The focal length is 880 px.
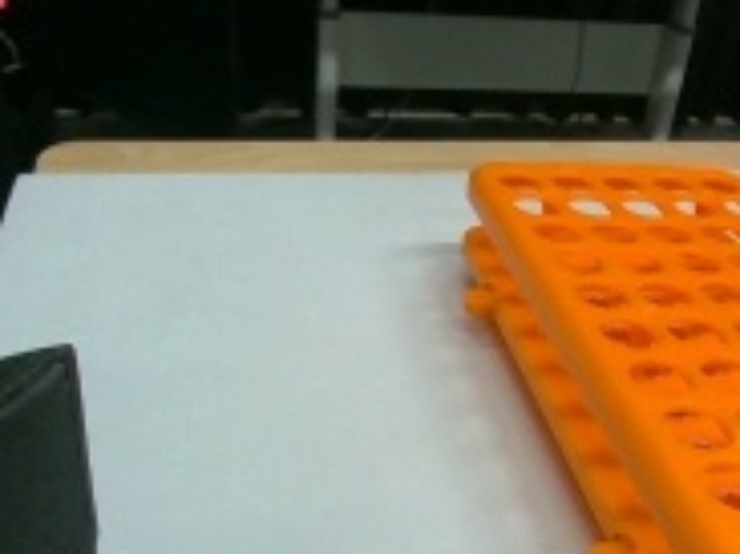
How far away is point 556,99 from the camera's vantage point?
7.879ft

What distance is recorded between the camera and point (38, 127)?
1.924 m

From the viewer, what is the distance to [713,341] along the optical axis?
0.866ft

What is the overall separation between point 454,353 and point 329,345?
0.047 metres

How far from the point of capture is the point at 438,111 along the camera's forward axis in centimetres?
238.9

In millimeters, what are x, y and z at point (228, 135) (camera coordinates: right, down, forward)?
(-272, -273, 1779)

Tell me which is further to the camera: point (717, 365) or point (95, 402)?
point (95, 402)

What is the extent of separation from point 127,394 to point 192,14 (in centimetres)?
153.8

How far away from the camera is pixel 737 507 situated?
8.08 inches

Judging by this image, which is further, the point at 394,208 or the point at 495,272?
the point at 394,208

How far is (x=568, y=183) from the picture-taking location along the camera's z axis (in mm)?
364

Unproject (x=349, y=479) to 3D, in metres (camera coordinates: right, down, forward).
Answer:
(-0.006, 0.063, 0.268)

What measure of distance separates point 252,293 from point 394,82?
5.165 feet

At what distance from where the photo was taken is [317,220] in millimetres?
423

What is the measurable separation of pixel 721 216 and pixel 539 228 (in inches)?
3.18

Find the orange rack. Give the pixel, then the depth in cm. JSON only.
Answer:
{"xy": [729, 410], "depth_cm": 22.9}

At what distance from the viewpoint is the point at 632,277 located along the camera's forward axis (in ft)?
0.953

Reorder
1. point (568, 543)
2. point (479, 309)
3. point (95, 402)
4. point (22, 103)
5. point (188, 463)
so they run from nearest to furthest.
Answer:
point (568, 543), point (188, 463), point (95, 402), point (479, 309), point (22, 103)
